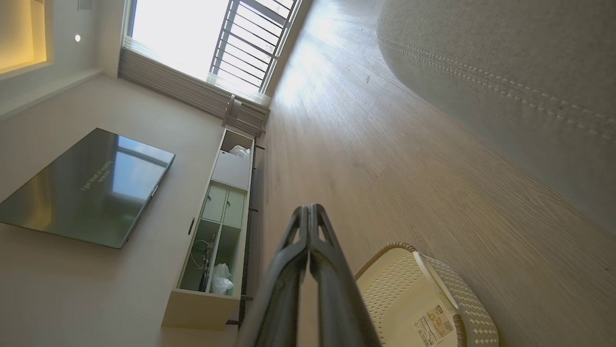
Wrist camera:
### How far apart, point to point, are point (x=462, y=93) and point (x=273, y=165) (m)? Leave out the unit.
2.07

### What's the distance to point (x=113, y=128) from the camera position (m)? Leave out the unit.
2.22

### Give me the range from the camera to point (x=273, y=165). [m] Leave out the unit.
2.25

